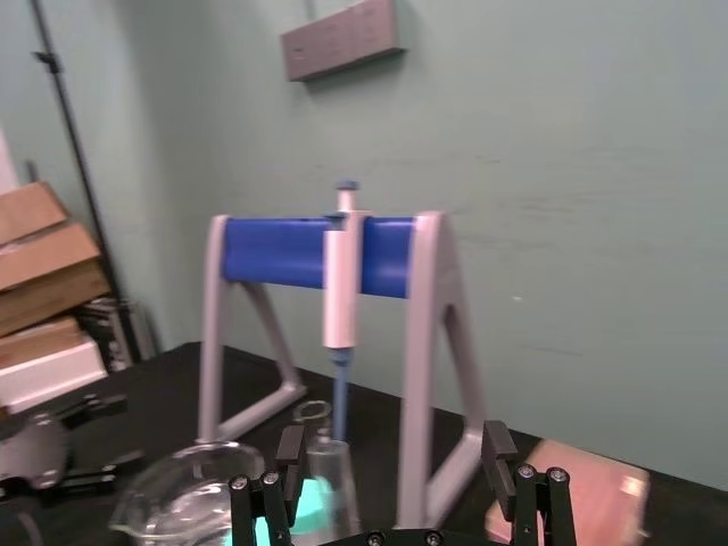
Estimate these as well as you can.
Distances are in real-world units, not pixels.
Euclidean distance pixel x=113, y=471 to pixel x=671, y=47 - 76.8cm
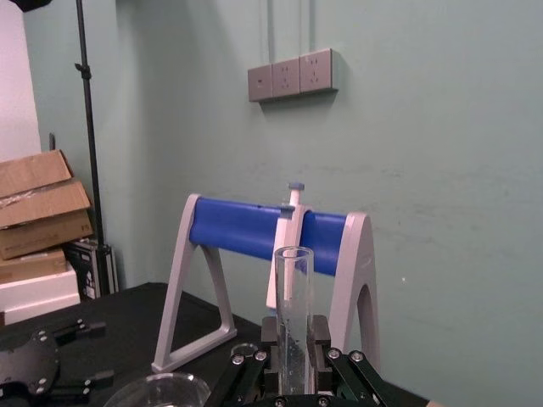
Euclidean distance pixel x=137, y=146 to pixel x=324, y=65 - 97.2cm
